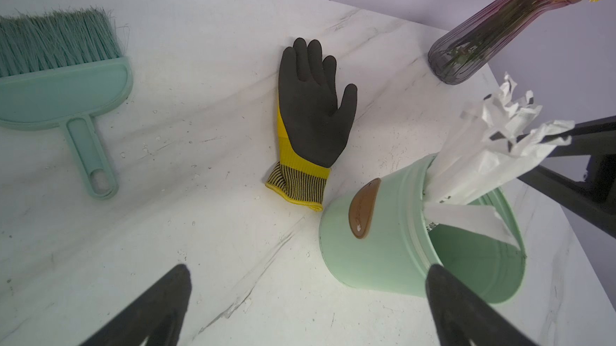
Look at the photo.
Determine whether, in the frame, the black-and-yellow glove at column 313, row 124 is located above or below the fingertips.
above
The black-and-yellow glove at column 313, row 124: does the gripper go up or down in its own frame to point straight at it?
down
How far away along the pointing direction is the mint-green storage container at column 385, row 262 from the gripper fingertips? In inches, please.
2.6
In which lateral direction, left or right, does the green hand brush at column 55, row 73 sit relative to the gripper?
left
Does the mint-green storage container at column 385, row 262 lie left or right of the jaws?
right
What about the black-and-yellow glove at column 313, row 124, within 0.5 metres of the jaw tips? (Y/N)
Y
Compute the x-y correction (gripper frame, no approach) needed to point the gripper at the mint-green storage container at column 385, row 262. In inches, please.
right: 2.3, then down: 3.0
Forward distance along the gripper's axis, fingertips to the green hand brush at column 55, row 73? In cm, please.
16.8
